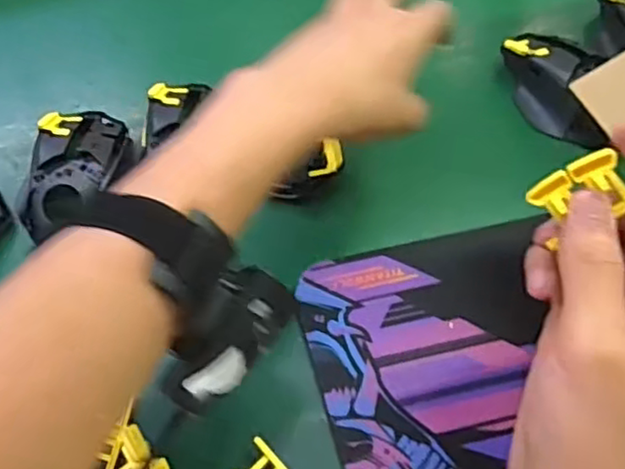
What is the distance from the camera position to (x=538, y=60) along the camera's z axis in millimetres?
497

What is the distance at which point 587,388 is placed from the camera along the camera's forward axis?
253mm

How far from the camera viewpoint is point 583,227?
27.0 centimetres

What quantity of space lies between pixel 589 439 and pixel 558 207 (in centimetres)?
8.6

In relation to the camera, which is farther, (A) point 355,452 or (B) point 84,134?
(B) point 84,134

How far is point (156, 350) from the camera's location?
10.11 inches

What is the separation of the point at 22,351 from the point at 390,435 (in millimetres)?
215

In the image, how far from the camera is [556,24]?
0.80m

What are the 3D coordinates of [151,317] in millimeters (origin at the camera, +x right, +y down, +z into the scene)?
(-64, 32, 251)

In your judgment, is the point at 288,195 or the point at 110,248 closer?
the point at 110,248

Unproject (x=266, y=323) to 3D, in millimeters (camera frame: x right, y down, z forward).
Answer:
(-22, 39, 297)

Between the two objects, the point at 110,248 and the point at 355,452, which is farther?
the point at 355,452

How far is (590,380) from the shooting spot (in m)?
0.25

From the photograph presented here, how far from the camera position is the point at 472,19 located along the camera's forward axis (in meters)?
0.81

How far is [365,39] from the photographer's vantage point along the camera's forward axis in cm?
33.7

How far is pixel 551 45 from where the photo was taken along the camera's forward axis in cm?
51.9

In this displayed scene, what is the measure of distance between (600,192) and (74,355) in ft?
0.69

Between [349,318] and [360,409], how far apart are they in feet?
0.17

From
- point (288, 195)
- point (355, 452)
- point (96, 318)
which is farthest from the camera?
point (288, 195)

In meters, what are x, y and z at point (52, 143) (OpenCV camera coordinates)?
(-0.186, -0.065, 0.437)

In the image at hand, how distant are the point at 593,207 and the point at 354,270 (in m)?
0.17

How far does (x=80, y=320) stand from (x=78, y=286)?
0.48 inches

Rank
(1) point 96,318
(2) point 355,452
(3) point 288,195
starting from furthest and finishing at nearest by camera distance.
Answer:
1. (3) point 288,195
2. (2) point 355,452
3. (1) point 96,318
